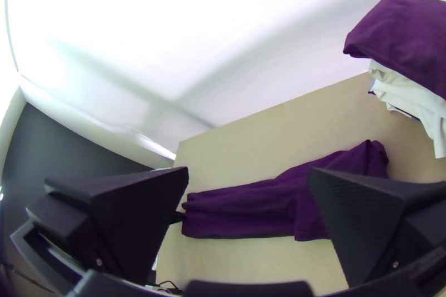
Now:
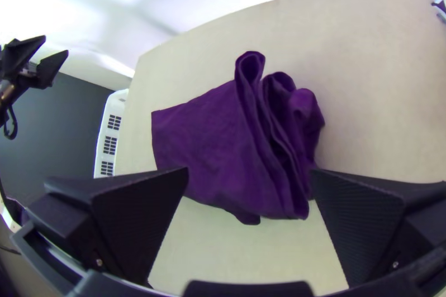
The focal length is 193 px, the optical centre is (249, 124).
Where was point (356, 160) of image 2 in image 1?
hidden
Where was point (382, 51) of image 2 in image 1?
[344, 131]
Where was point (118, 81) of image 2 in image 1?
[153, 159]
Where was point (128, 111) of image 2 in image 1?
hidden
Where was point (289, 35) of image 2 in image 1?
[290, 131]
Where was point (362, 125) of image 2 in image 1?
hidden
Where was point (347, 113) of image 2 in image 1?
hidden
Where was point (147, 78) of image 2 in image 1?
[190, 161]
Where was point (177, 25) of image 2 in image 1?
[209, 118]
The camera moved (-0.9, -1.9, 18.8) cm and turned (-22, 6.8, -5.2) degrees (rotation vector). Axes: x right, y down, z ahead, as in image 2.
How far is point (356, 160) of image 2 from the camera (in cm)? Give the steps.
Same point in image 1: hidden, so can't triangulate
Depth by eye ≈ 19.2 cm
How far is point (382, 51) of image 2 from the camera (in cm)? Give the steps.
Same point in image 1: (344, 131)
Lens distortion: too large to triangulate
Depth by eye ≈ 19.1 cm
